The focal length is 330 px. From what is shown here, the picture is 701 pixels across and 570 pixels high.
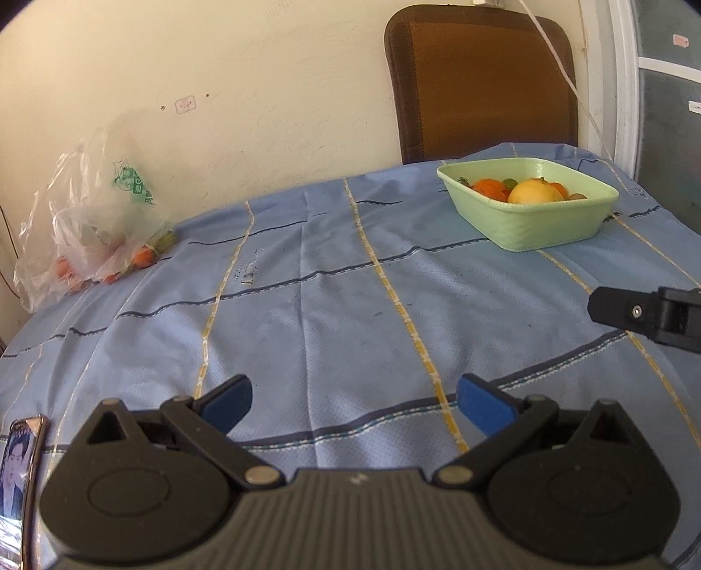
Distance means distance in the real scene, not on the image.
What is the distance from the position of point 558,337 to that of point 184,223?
54.8 centimetres

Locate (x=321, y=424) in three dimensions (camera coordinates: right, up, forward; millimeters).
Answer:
(-21, -69, 175)

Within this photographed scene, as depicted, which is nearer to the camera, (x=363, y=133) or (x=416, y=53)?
(x=416, y=53)

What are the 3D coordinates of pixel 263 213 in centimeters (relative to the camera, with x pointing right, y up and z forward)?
(-14.8, 13.8, 48.0)

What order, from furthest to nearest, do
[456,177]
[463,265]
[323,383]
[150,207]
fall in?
[150,207], [456,177], [463,265], [323,383]

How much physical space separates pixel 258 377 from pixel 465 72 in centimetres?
51.5

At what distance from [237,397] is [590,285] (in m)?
0.269

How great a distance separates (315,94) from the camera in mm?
422

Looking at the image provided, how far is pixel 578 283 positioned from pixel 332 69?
437 millimetres

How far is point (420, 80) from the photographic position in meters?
0.408

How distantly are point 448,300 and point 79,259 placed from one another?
18.47 inches

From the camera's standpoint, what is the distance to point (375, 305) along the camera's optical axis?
0.828 feet

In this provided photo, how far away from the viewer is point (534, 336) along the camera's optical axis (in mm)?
199

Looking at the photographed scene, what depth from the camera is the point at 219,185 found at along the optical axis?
480 mm

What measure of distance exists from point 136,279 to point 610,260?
1.911 ft

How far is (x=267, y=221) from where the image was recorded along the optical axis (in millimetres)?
462

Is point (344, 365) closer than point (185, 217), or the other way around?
point (344, 365)

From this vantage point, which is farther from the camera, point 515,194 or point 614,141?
point 614,141

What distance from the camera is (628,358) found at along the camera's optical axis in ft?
0.543

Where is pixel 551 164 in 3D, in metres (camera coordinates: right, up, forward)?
(0.255, 0.182, 0.350)

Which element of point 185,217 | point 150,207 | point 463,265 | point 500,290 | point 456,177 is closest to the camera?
point 500,290

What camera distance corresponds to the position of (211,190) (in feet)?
1.583

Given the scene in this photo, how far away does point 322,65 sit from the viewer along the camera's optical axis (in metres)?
0.394
